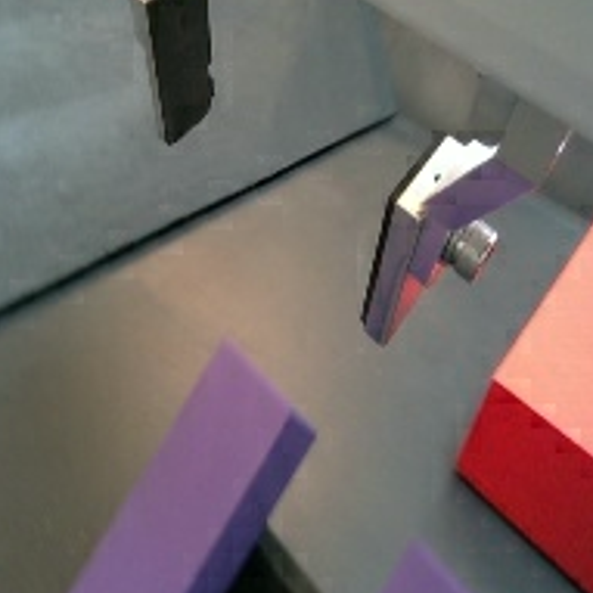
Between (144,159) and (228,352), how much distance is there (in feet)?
0.73

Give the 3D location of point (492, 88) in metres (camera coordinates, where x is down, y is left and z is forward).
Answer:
(-0.151, -0.188, 0.487)

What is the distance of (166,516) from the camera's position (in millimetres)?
141

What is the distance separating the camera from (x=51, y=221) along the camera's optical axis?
0.29m

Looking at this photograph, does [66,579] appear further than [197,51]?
Yes

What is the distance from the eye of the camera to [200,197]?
1.188 ft

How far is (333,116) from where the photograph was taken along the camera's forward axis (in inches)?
18.94

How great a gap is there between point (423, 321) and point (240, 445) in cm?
22.1

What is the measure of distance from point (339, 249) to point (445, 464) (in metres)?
0.15

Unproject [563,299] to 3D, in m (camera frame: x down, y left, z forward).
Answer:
(0.001, -0.147, 0.281)

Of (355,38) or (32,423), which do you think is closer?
(32,423)

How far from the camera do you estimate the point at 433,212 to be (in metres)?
0.11

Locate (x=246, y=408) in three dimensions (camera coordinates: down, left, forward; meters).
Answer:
(0.025, 0.015, 0.144)

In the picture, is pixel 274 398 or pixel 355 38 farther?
pixel 355 38

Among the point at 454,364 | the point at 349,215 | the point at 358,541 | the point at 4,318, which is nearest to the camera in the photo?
the point at 358,541

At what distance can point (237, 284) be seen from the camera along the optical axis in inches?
12.79

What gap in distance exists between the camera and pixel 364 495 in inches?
9.56

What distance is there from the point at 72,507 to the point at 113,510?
0.02 metres

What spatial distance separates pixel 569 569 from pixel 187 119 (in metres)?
0.23

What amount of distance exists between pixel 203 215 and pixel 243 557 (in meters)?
0.24

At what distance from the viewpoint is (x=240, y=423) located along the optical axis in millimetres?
143

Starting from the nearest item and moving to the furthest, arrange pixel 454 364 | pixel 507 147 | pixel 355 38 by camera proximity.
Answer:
pixel 507 147
pixel 454 364
pixel 355 38

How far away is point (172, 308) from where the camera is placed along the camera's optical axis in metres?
0.30
